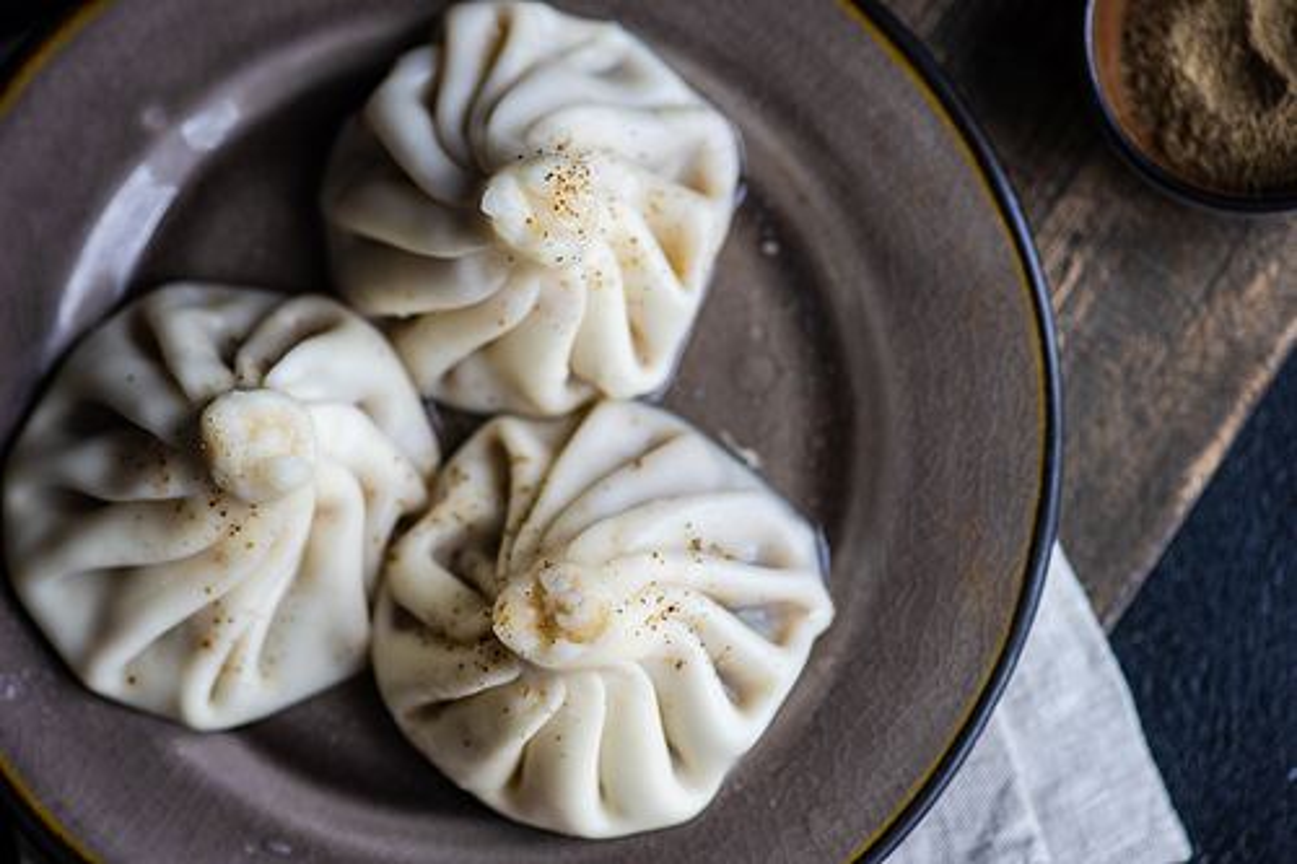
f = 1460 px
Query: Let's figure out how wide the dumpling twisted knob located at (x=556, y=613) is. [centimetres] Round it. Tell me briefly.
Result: Somewhere near 2cm.
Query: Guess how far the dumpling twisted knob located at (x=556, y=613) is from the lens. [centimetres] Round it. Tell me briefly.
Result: Somewhere near 24cm.
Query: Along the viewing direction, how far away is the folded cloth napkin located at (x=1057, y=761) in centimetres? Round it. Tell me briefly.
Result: It's roughly 31cm from the lens.
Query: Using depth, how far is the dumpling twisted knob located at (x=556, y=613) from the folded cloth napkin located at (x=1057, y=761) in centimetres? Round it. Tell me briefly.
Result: Estimated: 13cm.
